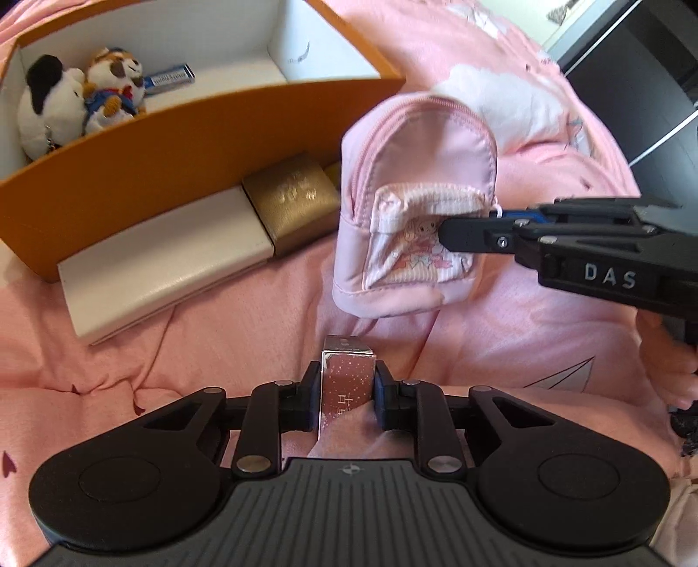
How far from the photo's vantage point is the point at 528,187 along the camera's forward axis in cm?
23.8

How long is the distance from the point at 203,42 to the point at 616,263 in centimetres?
40.5

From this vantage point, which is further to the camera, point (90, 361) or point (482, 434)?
point (90, 361)

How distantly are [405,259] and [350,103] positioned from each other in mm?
123

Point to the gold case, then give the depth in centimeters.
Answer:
(292, 202), 21.9 centimeters

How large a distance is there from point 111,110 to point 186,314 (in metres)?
0.17

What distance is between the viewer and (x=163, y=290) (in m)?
0.18

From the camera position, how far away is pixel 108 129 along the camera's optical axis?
0.350ft

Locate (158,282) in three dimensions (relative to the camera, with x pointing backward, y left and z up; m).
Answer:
(-0.183, 0.123, 0.006)

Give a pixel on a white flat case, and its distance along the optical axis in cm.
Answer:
[166, 261], 18.9 cm

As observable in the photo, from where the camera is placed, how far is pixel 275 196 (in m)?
0.22

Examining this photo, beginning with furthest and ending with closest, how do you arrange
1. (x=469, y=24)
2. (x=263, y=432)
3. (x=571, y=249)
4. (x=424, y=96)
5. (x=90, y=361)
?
(x=469, y=24), (x=90, y=361), (x=424, y=96), (x=571, y=249), (x=263, y=432)

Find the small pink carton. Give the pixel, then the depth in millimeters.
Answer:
(348,388), 127 millimeters

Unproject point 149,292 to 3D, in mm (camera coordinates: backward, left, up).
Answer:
(-179, 127, -1)

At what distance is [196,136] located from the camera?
0.501 ft

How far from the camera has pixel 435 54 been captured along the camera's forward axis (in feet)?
0.87

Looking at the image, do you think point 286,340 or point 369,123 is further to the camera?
point 286,340

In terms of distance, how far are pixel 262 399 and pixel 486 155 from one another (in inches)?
5.75

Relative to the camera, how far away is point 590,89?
1277 mm

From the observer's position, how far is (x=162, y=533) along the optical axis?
0.118 ft
